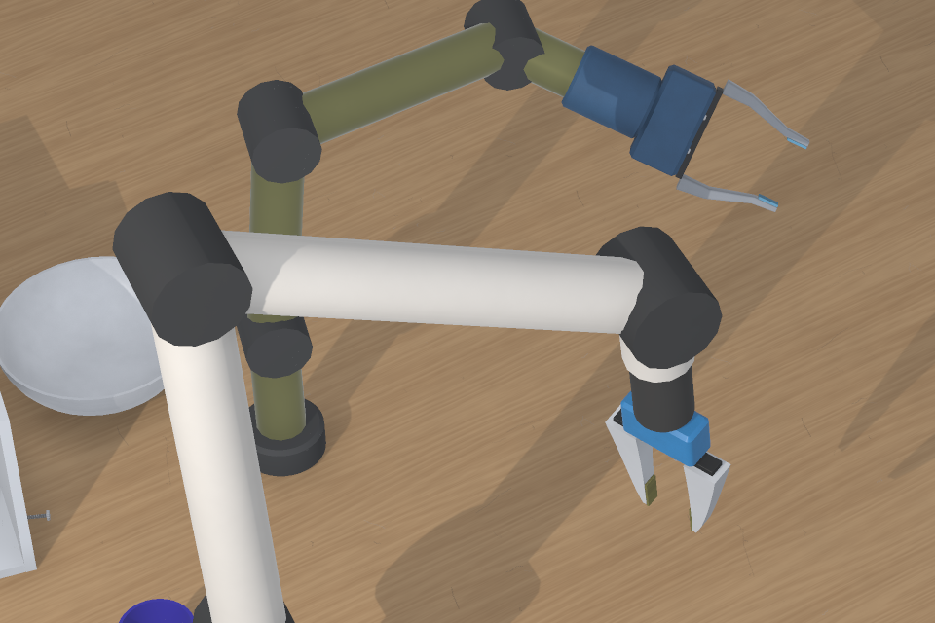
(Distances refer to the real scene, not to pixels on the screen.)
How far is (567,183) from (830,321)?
0.326 metres

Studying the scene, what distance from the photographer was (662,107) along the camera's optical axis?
2804 millimetres

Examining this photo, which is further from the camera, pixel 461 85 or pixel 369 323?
pixel 369 323

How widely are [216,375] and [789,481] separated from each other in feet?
2.617

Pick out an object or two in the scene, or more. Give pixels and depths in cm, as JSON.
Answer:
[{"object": "bowl", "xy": [80, 340], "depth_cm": 300.9}]

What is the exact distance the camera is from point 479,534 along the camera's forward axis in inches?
111.02

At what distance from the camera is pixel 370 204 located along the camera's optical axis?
10.328 ft

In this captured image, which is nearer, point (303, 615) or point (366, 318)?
point (366, 318)

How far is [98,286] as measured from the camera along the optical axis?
9.904 ft

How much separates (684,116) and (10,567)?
2.399 ft

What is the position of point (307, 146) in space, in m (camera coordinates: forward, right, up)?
(2.618, -0.135, 0.139)

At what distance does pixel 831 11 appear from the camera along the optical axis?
3.354 m

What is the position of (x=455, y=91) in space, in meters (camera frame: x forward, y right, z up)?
(3.273, -0.013, 0.232)

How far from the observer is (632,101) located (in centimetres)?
279.5

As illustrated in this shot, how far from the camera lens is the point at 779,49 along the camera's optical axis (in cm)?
331.0

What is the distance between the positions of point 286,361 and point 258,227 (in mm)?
151

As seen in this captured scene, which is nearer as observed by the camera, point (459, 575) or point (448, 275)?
point (448, 275)

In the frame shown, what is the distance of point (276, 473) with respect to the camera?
9.421ft
